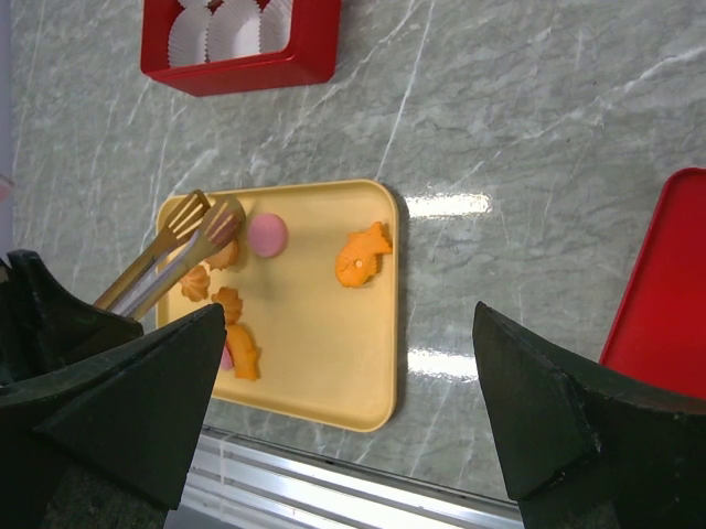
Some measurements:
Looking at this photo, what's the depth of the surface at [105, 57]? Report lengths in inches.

22.8 in

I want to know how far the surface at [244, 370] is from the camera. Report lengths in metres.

0.441 m

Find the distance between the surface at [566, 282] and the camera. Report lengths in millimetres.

311 mm

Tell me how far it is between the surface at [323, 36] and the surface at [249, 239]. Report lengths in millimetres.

204 mm

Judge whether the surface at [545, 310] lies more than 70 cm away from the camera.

nope

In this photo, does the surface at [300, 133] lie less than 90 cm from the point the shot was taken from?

yep

